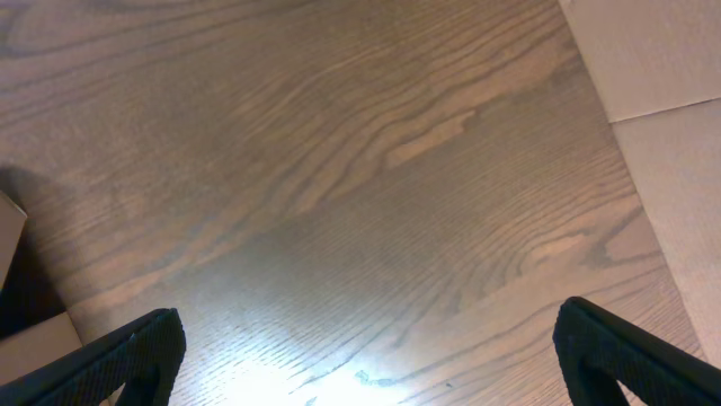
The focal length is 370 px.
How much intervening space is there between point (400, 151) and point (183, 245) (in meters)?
0.243

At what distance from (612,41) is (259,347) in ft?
1.659

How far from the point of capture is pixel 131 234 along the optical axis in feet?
1.160

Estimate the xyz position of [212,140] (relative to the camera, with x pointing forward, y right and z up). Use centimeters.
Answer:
(36.4, -14.5, 6.1)

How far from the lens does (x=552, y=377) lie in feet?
1.418

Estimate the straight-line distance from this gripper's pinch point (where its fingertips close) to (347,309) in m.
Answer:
0.306

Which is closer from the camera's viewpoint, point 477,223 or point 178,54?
point 178,54

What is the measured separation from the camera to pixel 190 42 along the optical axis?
359 millimetres

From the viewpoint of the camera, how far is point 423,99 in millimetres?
399

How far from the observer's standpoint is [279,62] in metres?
0.373

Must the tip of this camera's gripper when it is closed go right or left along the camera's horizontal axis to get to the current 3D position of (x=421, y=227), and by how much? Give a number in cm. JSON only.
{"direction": "right", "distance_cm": 7.1}

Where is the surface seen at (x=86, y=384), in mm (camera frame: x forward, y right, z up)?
(63, -47, -32)

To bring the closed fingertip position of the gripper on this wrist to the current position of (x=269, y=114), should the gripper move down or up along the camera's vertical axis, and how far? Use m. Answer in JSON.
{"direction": "up", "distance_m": 0.124}

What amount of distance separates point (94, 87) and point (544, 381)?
0.579 m

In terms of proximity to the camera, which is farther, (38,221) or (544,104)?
(544,104)

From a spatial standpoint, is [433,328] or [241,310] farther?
[433,328]

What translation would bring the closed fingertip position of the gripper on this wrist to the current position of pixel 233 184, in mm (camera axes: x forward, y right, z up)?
(274, -124, 52)

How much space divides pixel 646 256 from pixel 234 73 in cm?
52.8

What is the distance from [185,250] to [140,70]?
18.1 centimetres

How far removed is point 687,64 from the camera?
37.9cm

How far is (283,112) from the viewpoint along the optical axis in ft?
1.230

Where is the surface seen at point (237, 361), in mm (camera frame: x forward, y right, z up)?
(373, -123, -164)

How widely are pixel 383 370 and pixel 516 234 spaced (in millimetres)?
215

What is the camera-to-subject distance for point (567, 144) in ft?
1.408

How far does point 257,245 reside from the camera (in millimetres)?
374
